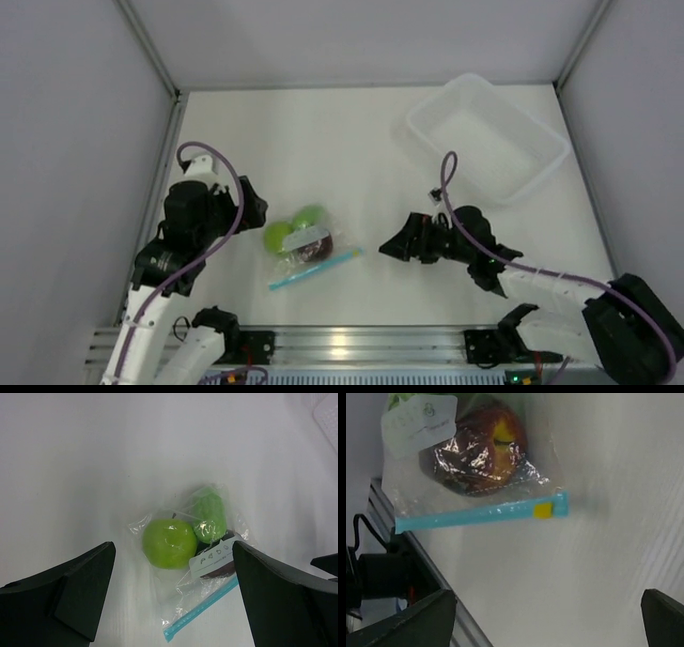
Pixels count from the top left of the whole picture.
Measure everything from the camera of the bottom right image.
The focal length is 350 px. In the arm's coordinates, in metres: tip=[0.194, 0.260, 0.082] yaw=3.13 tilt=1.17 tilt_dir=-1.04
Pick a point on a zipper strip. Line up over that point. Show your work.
Zipper strip: pixel (482, 513)
Spot straight below the gripper: (646, 589)
Offset right in the picture ~ -0.123 m
Offset up in the picture ~ 0.052 m
Picture right, in the arm's axes = (cos(yaw), sin(yaw)) = (cos(3.13), sin(3.13)) = (-1.000, 0.012)
Picture up, in the arm's axes = (-sin(yaw), cos(yaw)) = (-0.012, -1.000)
Move = offset right * picture right + offset up * picture up = -0.123 * (-1.000, 0.012) + 0.052 * (-0.012, -1.000) = (0.122, -0.053) m
Target = tip + move = (0.194, 0.260) + (0.122, -0.053) = (0.316, 0.207) m
Distance to move = sqrt(0.122**2 + (-0.053)**2) = 0.133 m
Lined up already (within 0.02 m)? 0.133 >= 0.02, so no
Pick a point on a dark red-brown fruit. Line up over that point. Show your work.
Dark red-brown fruit: pixel (479, 454)
Spot straight below the gripper: (646, 589)
Offset right in the picture ~ -0.104 m
Offset up in the picture ~ 0.091 m
Picture right, in the arm's axes = (cos(yaw), sin(yaw)) = (cos(3.13), sin(3.13)) = (-1.000, 0.012)
Picture up, in the arm's axes = (-sin(yaw), cos(yaw)) = (-0.012, -1.000)
Move = offset right * picture right + offset up * picture up = -0.104 * (-1.000, 0.012) + 0.091 * (-0.012, -1.000) = (0.103, -0.092) m
Target = tip + move = (0.194, 0.260) + (0.103, -0.092) = (0.297, 0.168) m
Distance to move = sqrt(0.103**2 + (-0.092)**2) = 0.138 m
Lined up already (within 0.02 m)? 0.138 >= 0.02, so no
